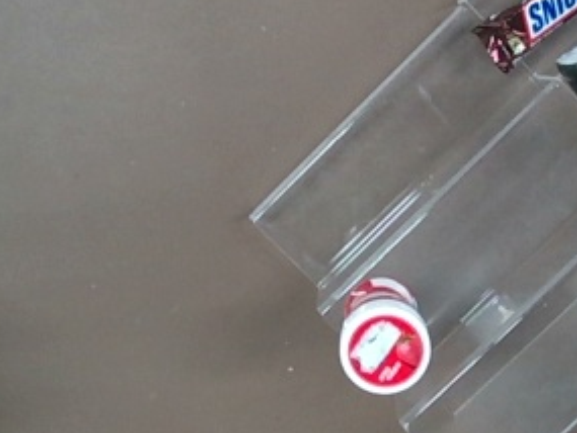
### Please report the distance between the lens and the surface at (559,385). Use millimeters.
541 millimeters.

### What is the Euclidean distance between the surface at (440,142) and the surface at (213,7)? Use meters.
0.198 meters.

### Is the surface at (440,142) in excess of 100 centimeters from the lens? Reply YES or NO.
NO.

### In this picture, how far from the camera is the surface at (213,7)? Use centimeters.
59.9 centimeters.

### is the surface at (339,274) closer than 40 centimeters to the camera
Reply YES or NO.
NO.

